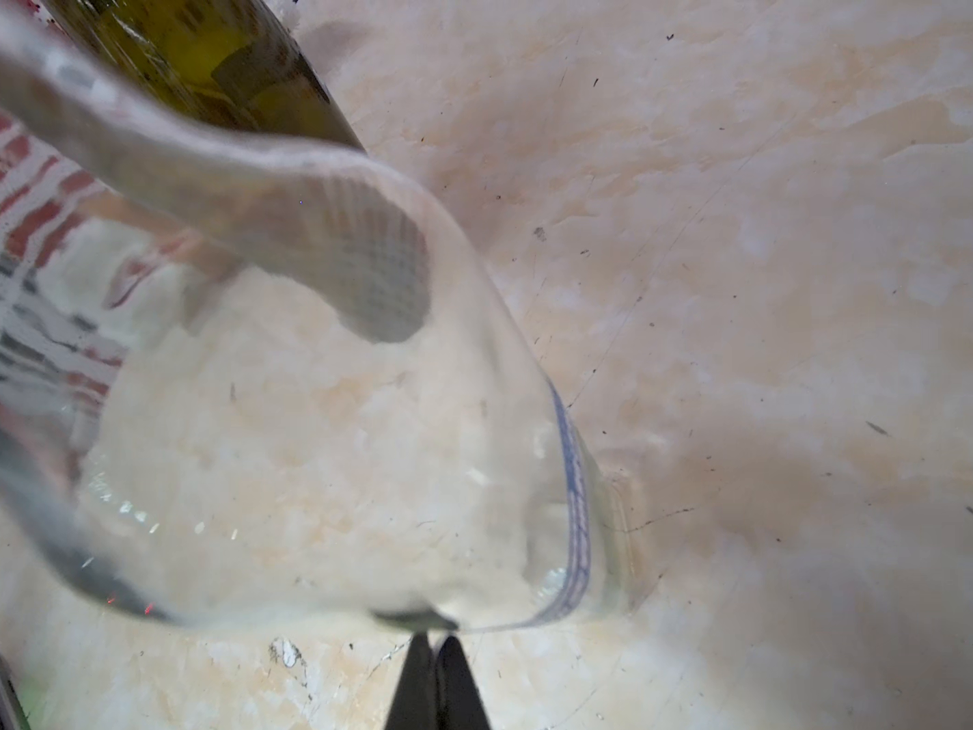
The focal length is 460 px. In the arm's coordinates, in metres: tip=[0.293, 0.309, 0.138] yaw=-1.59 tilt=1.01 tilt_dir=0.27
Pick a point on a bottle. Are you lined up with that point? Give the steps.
Bottle: at (214, 55)
Where the gripper would land, going straight down: (548, 666)
Error right in the picture: about -0.067 m
Error up in the picture: about 0.184 m
Picture right, in the arm's axes = (cos(yaw), sin(yaw)) = (cos(-1.59), sin(-1.59)) = (-0.019, -1.000)
Picture up, in the arm's axes = (-sin(yaw), cos(yaw)) = (1.000, -0.019)
Move = error right * picture right + error up * picture up = -0.067 * (-0.019, -1.000) + 0.184 * (1.000, -0.019) = (0.185, 0.064) m
Target = tip + move = (0.293, 0.309) + (0.185, 0.064) = (0.478, 0.373) m
Distance to move = sqrt(0.185^2 + 0.064^2) = 0.196 m
Lined up (within 0.02 m)? 0.196 >= 0.02, so no
